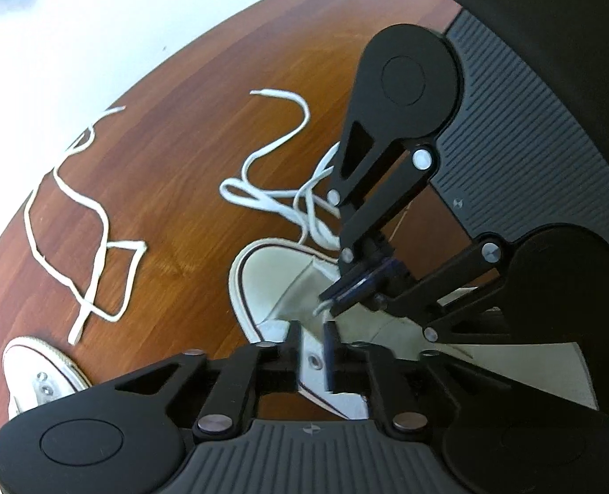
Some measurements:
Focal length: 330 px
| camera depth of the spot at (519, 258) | 3.6 inches |
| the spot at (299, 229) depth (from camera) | 11.8 inches |
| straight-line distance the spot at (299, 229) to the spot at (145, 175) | 8.0 inches |
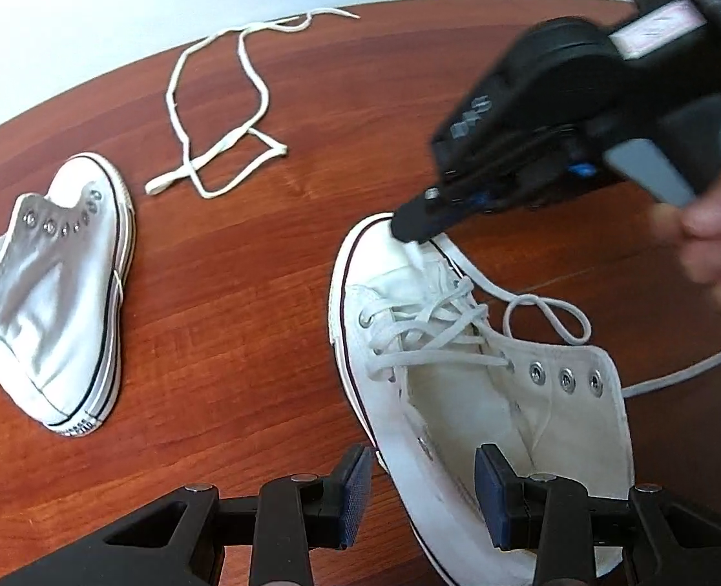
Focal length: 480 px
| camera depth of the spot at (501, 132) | 6.5 inches |
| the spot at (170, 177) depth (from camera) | 15.2 inches |
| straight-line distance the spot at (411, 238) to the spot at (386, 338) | 2.2 inches |
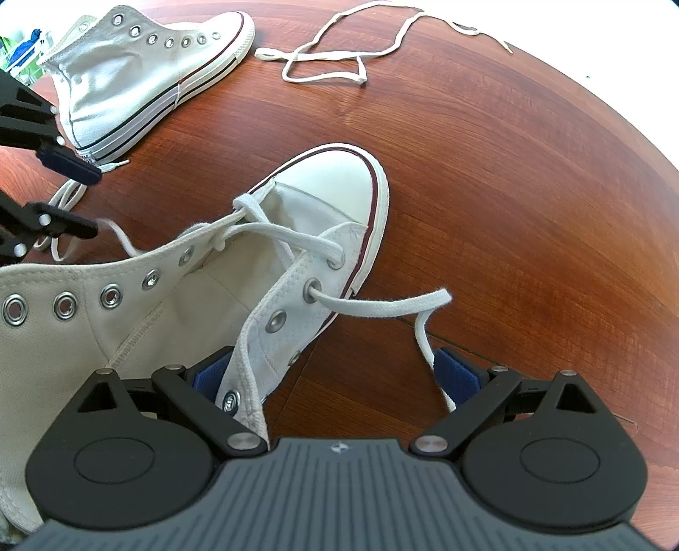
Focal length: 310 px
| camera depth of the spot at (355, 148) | 7.1 inches |
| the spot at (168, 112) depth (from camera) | 9.8 inches |
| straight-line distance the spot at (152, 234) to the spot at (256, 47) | 10.2 inches |
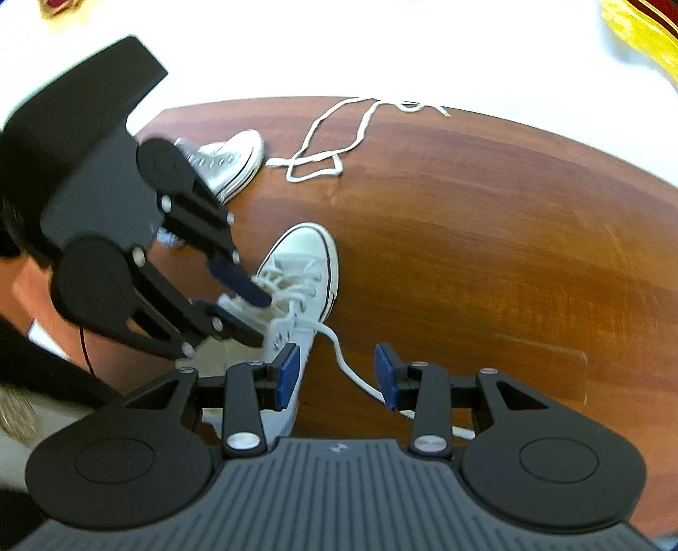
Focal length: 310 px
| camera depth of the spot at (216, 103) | 28.4 inches |
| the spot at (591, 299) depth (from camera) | 11.7 inches |
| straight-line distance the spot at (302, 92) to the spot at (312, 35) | 6.0 inches |
